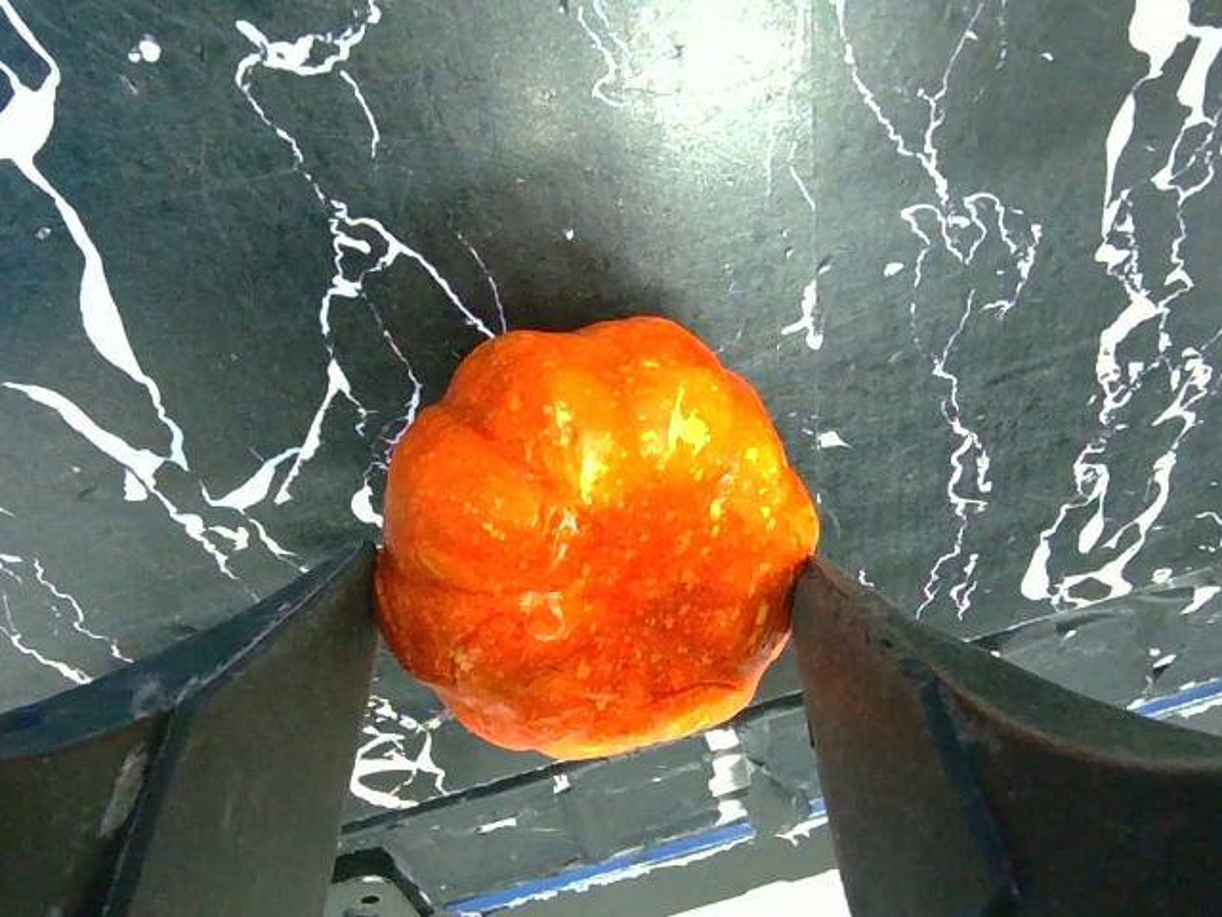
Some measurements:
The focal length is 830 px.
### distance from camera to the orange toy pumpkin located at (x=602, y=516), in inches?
4.8 in or so.

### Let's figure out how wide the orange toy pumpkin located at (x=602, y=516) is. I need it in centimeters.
Approximately 7.2 cm.

